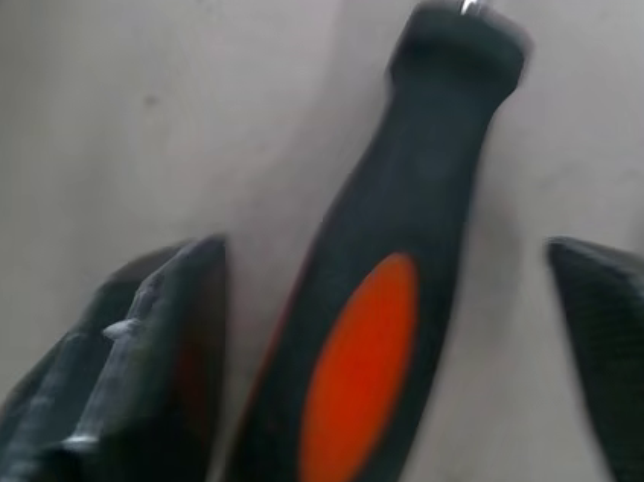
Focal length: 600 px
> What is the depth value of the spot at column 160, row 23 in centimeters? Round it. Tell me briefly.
Approximately 11 centimetres.
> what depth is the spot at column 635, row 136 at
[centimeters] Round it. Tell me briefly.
Roughly 12 centimetres.
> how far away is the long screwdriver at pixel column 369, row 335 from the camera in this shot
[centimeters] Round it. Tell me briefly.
9 centimetres, roughly.
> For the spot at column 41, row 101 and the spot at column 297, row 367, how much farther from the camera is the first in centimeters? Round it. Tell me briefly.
By about 2 centimetres.
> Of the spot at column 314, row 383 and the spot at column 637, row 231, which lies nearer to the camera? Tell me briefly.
That's the spot at column 314, row 383.
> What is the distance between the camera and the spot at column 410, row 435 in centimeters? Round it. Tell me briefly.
The spot at column 410, row 435 sits about 9 centimetres away.
